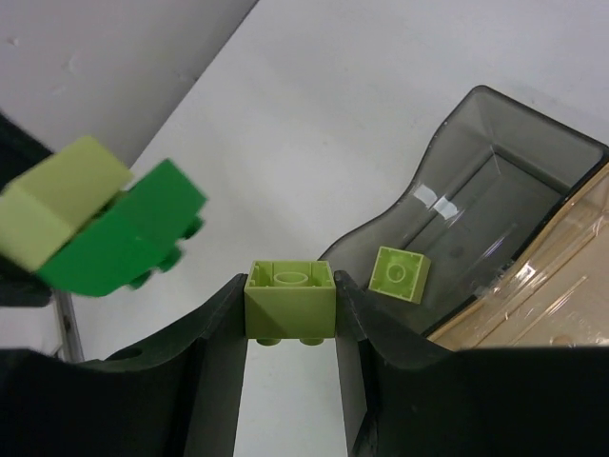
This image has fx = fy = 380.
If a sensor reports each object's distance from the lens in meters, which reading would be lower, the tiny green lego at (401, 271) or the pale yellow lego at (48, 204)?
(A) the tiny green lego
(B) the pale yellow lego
(B) the pale yellow lego
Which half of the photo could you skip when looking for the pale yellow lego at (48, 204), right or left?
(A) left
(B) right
(B) right
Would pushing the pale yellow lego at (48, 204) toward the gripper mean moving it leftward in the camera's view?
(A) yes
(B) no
(B) no
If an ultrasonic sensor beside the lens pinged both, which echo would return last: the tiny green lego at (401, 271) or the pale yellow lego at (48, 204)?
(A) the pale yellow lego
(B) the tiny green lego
(B) the tiny green lego
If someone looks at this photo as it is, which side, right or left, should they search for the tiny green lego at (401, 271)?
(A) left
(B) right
(B) right
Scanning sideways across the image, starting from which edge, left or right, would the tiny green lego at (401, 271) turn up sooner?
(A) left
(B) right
(B) right
